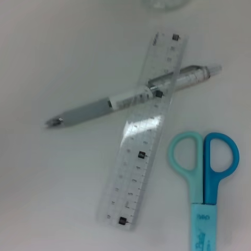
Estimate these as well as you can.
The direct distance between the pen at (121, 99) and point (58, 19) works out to 0.100 metres.
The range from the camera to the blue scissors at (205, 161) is 0.235 metres.
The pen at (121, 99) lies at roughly 0.251 metres from the camera.
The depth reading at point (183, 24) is 0.278 metres.
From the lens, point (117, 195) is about 0.235 metres away.
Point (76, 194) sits 0.239 metres from the camera.
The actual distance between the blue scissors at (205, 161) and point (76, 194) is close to 0.100 metres.
